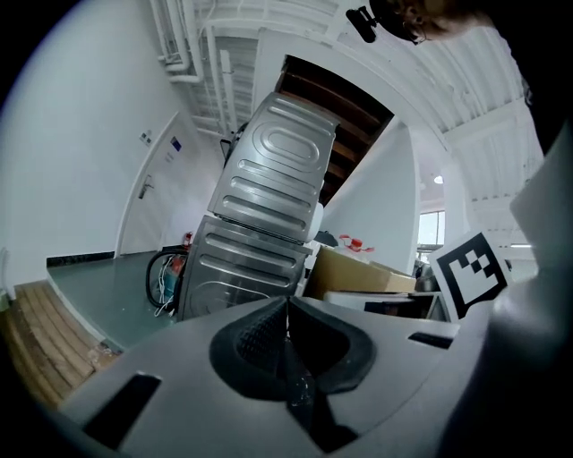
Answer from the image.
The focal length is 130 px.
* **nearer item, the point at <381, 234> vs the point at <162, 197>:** the point at <381, 234>
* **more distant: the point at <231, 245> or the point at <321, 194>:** the point at <321, 194>
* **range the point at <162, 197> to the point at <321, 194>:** 2592 mm
